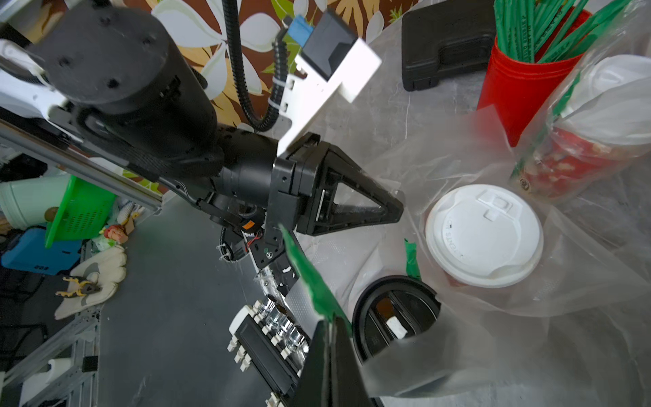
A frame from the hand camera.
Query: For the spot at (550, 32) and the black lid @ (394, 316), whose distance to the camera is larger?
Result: The spot at (550, 32).
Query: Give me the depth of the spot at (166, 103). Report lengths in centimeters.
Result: 12.1 centimeters.
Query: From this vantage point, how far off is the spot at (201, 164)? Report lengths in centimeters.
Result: 16.3 centimeters.
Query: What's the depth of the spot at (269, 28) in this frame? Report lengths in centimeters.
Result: 55.1 centimeters.
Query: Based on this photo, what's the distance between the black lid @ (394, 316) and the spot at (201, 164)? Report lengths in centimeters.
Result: 19.4 centimeters.
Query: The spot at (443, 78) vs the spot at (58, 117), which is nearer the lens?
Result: The spot at (58, 117).
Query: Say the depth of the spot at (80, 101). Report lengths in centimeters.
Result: 10.8 centimeters.
